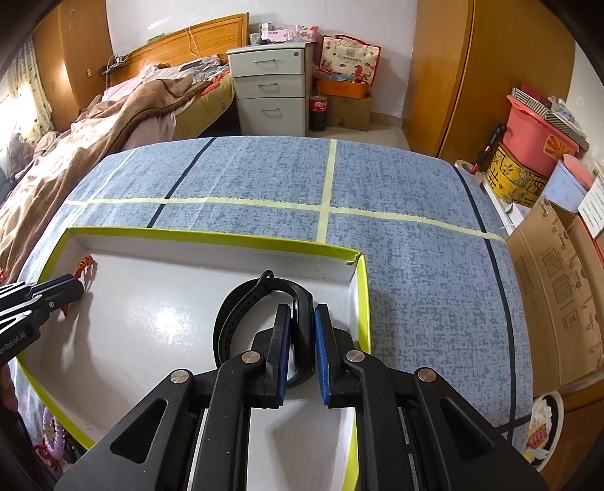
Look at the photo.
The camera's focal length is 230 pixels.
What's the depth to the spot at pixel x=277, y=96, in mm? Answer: 1003 mm.
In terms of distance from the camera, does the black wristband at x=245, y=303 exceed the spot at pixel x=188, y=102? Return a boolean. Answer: False
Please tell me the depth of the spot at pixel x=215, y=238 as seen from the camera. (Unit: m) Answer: 0.132 m.
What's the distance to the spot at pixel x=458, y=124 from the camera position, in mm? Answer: 613 mm.
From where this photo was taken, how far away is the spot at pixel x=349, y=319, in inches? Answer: 5.1 in.
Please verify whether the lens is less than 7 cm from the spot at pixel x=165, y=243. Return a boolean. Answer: False
